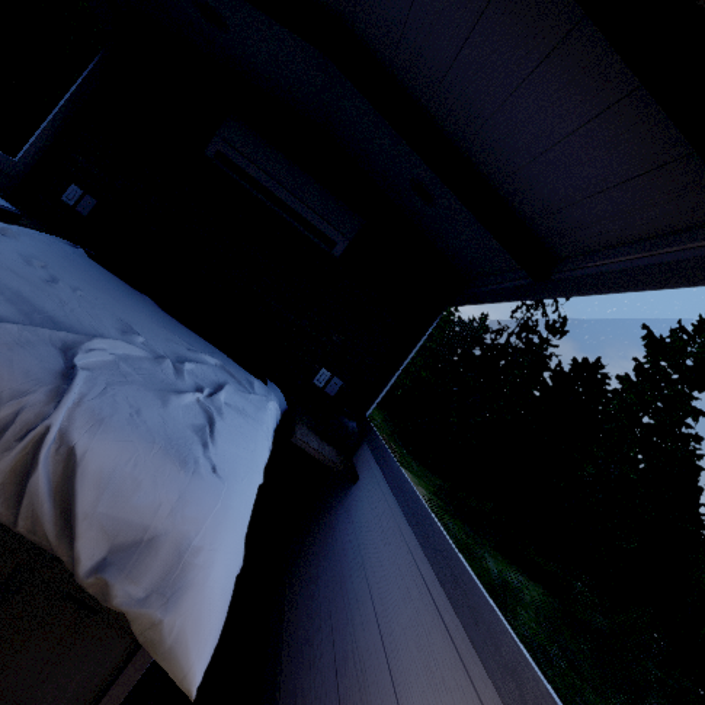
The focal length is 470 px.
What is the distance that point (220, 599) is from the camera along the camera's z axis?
109 cm

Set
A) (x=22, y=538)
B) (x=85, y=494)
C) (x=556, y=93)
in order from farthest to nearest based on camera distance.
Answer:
(x=556, y=93) > (x=22, y=538) > (x=85, y=494)

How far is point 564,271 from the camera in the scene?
2.00 m

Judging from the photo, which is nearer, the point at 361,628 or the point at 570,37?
the point at 570,37

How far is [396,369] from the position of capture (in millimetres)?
3383

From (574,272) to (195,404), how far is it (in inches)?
62.8

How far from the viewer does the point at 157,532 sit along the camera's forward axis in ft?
3.60

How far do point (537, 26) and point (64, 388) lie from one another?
1549mm

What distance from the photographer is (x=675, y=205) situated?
134 centimetres

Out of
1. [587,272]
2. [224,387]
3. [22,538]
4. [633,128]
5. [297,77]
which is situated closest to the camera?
[22,538]

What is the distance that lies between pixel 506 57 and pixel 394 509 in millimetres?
1685

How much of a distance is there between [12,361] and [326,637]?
1.41 meters

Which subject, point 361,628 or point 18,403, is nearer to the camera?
point 18,403

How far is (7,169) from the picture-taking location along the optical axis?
2943mm

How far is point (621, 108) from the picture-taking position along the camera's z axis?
1.23 metres

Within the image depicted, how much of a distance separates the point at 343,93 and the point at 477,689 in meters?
2.56

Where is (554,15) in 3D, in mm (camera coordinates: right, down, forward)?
(522, -867, 1165)

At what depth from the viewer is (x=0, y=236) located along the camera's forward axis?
1948mm

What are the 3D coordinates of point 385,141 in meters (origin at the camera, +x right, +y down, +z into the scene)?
(0.19, -1.15, 2.51)

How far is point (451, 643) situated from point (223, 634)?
4.17 feet

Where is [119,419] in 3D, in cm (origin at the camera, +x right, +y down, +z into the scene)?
(-59, 17, 121)

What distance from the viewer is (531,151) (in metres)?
1.65
